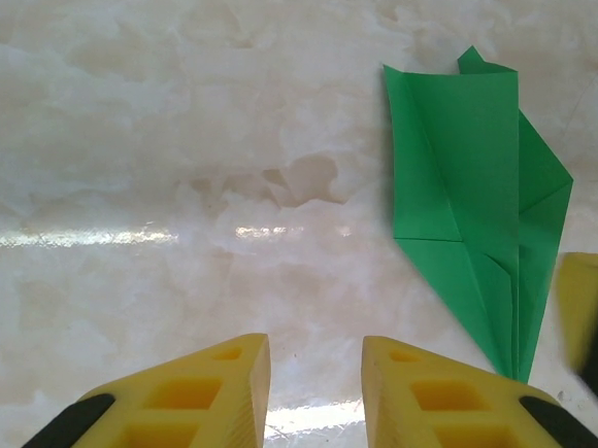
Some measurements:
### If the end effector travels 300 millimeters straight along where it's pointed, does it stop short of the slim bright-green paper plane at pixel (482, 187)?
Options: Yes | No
No

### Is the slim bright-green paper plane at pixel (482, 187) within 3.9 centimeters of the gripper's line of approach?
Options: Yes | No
No

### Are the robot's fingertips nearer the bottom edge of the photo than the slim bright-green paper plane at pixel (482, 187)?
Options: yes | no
yes

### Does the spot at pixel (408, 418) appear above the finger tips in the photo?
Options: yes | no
no

